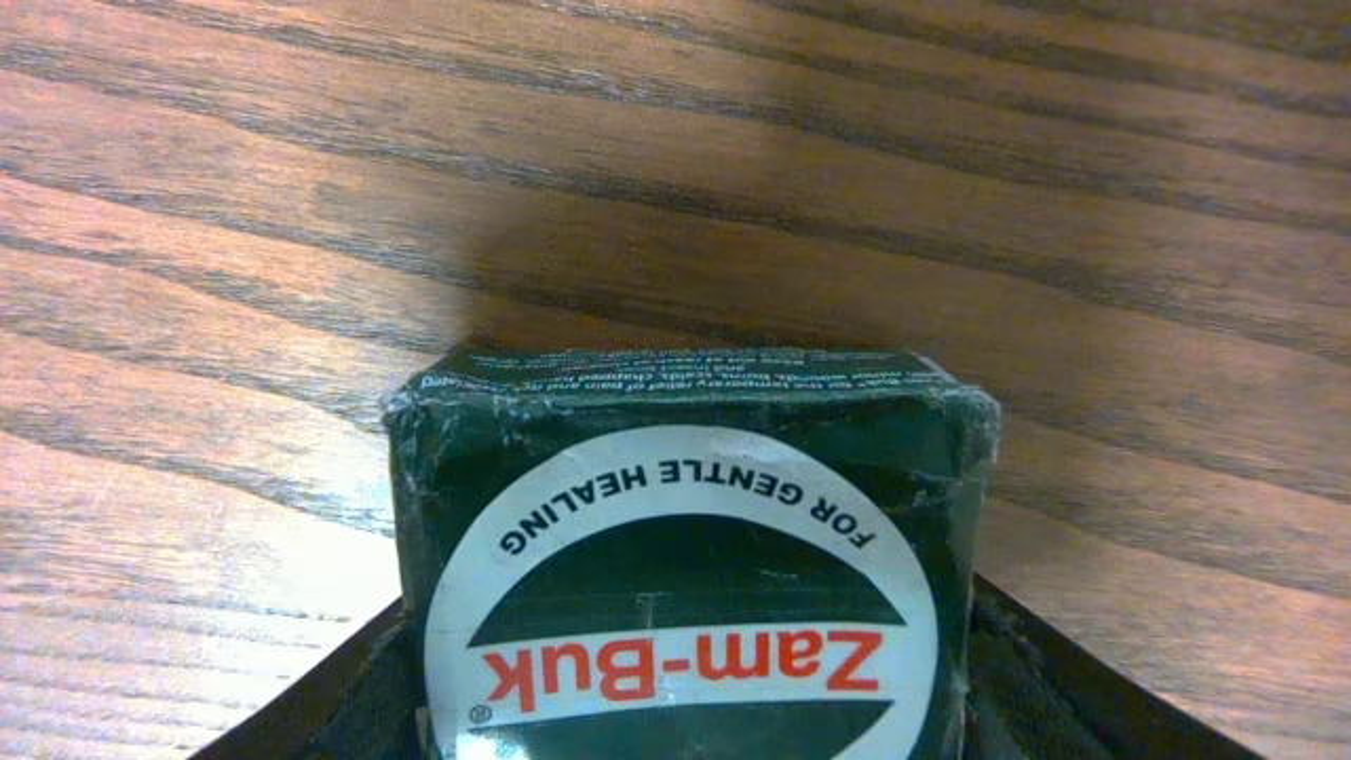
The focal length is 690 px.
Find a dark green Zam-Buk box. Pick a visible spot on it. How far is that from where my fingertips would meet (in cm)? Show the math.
Where the fingertips would meet: pixel (667, 628), depth ≈ 9.5 cm
Dark green Zam-Buk box: pixel (687, 514), depth ≈ 7.0 cm
Ahead = object depth - fingertip depth = 7.0 - 9.5 = -2.5 cm
Right of the fingertips ≈ 0.2 cm
Down from the fingertips ≈ -2.1 cm
Distance = sqrt(ahead^2 + right^2 + down^2) = sqrt((-2.5)^2 + 0.2^2 + (-2.1)^2) = 3.3 cm
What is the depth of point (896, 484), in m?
0.071
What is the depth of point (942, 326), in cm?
9.1
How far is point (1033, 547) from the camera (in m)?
0.097
